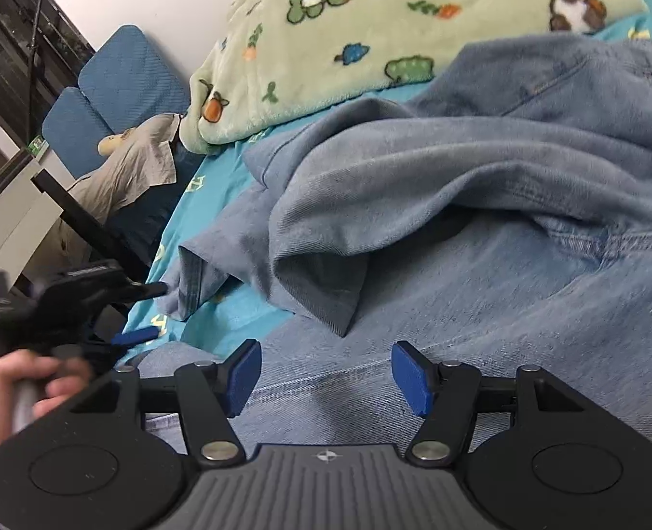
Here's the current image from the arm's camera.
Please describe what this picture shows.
A robotic gripper with blue-tipped fingers is positioned before a rumpled denim garment on a bed, with a patterned pale green blanket, a blue chair and a person's hand holding a device also in view.
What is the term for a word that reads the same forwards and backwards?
Such a word is called a palindrome.
What's the as-the-crow-flies distance from the grey cloth located at column 135, row 167 to the green fleece blanket located at column 400, row 32?
That's roughly 74.3 cm.
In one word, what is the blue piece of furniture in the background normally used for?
Sitting
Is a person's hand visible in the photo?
Yes, part of a person's hand is visible at the left edge.
